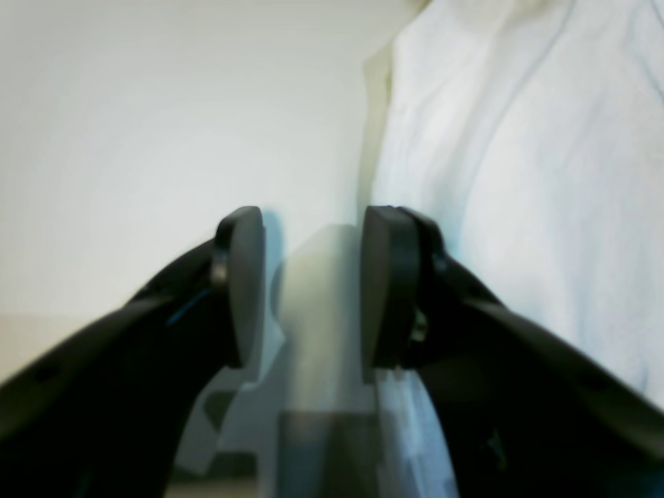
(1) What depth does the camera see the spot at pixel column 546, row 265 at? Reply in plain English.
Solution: Around 13.3 centimetres.
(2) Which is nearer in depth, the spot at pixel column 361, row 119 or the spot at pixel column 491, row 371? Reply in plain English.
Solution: The spot at pixel column 491, row 371, I think.
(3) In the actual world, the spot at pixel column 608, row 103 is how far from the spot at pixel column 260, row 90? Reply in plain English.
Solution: Approximately 14.9 centimetres.
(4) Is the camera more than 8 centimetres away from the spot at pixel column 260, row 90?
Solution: Yes
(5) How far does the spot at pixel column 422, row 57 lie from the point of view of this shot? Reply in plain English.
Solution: It's 15.7 centimetres away.
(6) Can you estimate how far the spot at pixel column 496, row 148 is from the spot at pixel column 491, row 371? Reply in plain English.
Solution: Looks like 10.7 centimetres.
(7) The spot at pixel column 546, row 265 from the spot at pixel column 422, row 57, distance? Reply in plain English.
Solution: Somewhere around 9.6 centimetres.
